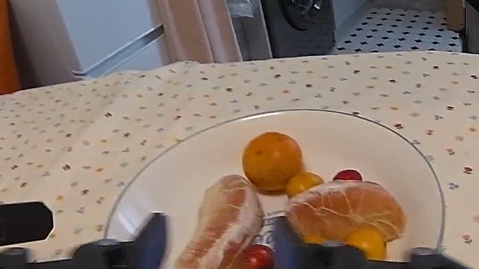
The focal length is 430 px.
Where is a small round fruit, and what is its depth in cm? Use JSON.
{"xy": [270, 158], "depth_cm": 28.3}
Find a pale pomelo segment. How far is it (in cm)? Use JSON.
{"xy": [229, 218], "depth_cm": 26.0}
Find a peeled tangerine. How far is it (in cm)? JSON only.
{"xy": [334, 210], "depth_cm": 23.5}
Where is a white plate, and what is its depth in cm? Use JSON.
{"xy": [337, 140], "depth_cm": 29.6}
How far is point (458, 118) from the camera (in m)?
0.324
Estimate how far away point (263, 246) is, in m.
0.245
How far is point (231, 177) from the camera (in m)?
0.298
